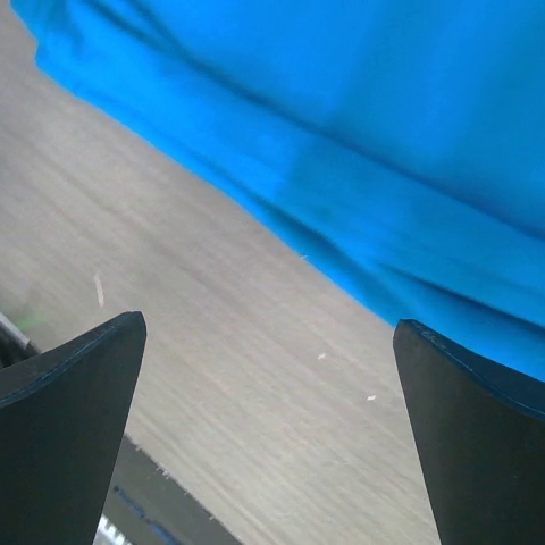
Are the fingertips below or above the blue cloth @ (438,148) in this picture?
Below
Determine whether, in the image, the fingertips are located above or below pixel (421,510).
Above
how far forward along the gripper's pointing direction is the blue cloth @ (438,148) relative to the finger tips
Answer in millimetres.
About 79 mm
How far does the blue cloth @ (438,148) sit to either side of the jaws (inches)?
3 in to the right
